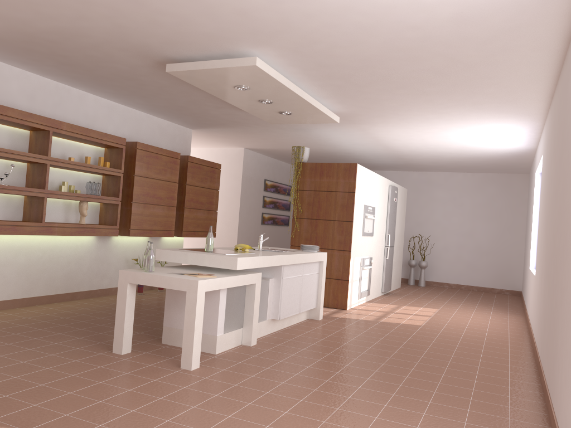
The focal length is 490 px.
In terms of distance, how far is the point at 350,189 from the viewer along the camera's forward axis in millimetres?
6750

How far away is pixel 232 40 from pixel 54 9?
50.4 inches

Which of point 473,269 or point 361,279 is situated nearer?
point 361,279

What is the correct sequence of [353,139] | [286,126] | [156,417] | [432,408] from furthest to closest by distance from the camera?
[353,139] → [286,126] → [432,408] → [156,417]

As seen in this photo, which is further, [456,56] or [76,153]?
[76,153]

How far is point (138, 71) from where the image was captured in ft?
16.0

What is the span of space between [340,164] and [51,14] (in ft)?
13.5

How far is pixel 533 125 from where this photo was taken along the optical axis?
590cm

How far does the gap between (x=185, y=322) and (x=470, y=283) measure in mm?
8340

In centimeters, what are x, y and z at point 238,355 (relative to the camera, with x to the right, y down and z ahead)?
(-38, 115, 402)

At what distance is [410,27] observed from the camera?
3378 millimetres

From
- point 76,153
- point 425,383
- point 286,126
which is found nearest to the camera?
point 425,383

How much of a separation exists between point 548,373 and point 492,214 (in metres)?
7.42

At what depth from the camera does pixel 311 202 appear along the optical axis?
6972mm

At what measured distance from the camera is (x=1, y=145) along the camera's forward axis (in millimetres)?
4905

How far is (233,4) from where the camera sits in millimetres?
3225

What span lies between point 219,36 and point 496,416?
3273 mm

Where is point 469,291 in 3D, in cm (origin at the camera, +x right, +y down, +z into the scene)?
(382, 160, 1027)

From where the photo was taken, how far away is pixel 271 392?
3.21 meters

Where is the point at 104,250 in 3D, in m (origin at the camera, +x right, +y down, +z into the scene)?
(-2.32, 0.47, 6.33)

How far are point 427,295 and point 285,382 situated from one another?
6121 millimetres

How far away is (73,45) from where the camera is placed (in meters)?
4.28

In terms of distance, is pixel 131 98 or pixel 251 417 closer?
pixel 251 417
